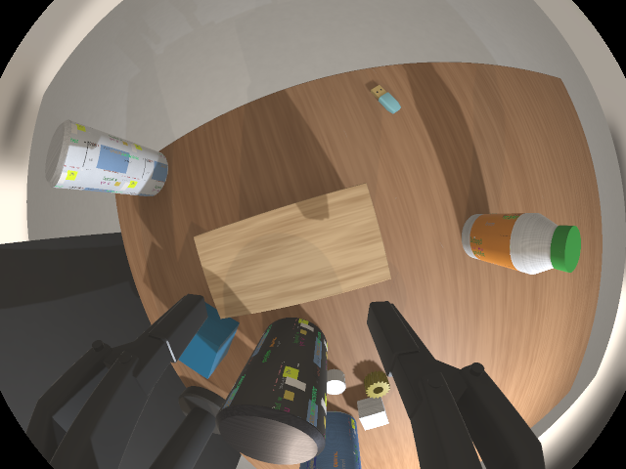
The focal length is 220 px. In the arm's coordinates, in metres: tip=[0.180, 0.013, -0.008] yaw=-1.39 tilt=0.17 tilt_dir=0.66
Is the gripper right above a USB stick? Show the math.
USB stick: pixel (385, 99)
Spot straight below the gripper: (294, 290)
Gap right in the image ≈ 0.073 m
Gap up in the image ≈ 0.158 m
Image right, in the arm's axes = (cos(yaw), sin(yaw)) = (cos(-1.39), sin(-1.39)) = (0.180, -0.984)
Image up, in the arm's axes = (-sin(yaw), cos(yaw)) = (0.984, 0.180)
Move = gap right × image right + gap up × image up = 0.073 × (0.180, -0.984) + 0.158 × (0.984, 0.180) = (0.169, -0.043) m
Goal = tip + move = (0.180, 0.013) + (0.169, -0.043) = (0.349, -0.030) m
Distance to move = √(0.169² + (-0.043)²) = 0.174 m
Lined up (within 0.02 m)? 0.174 ≥ 0.02, so no
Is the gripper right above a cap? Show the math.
Cap: pixel (335, 381)
Spot straight below the gripper: (294, 290)
Gap right in the image ≈ 0.032 m
Gap up in the image ≈ -0.120 m
Image right, in the arm's axes = (cos(yaw), sin(yaw)) = (cos(-1.39), sin(-1.39)) = (0.180, -0.984)
Image up, in the arm's axes = (-sin(yaw), cos(yaw)) = (0.984, 0.180)
Move = gap right × image right + gap up × image up = 0.032 × (0.180, -0.984) + (-0.120) × (0.984, 0.180) = (-0.112, -0.053) m
Goal = tip + move = (0.180, 0.013) + (-0.112, -0.053) = (0.068, -0.040) m
Distance to move = √((-0.112)² + (-0.053)²) = 0.124 m
Lined up (within 0.02 m)? 0.124 ≥ 0.02, so no
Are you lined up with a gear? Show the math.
Gear: pixel (377, 381)
Spot straight below the gripper: (294, 290)
Gap right in the image ≈ 0.074 m
Gap up in the image ≈ -0.122 m
Image right, in the arm's axes = (cos(yaw), sin(yaw)) = (cos(-1.39), sin(-1.39)) = (0.180, -0.984)
Image up, in the arm's axes = (-sin(yaw), cos(yaw)) = (0.984, 0.180)
Move = gap right × image right + gap up × image up = 0.074 × (0.180, -0.984) + (-0.122) × (0.984, 0.180) = (-0.107, -0.095) m
Goal = tip + move = (0.180, 0.013) + (-0.107, -0.095) = (0.073, -0.082) m
Distance to move = √((-0.107)² + (-0.095)²) = 0.143 m
Lined up (within 0.02 m)? 0.143 ≥ 0.02, so no
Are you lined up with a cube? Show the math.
Cube: pixel (209, 343)
Spot straight below the gripper: (294, 290)
Gap right in the image ≈ -0.079 m
Gap up in the image ≈ -0.066 m
Image right, in the arm's axes = (cos(yaw), sin(yaw)) = (cos(-1.39), sin(-1.39)) = (0.180, -0.984)
Image up, in the arm's axes = (-sin(yaw), cos(yaw)) = (0.984, 0.180)
Move = gap right × image right + gap up × image up = -0.079 × (0.180, -0.984) + (-0.066) × (0.984, 0.180) = (-0.079, 0.066) m
Goal = tip + move = (0.180, 0.013) + (-0.079, 0.066) = (0.101, 0.079) m
Distance to move = √((-0.079)² + 0.066²) = 0.103 m
Lined up (within 0.02 m)? 0.103 ≥ 0.02, so no
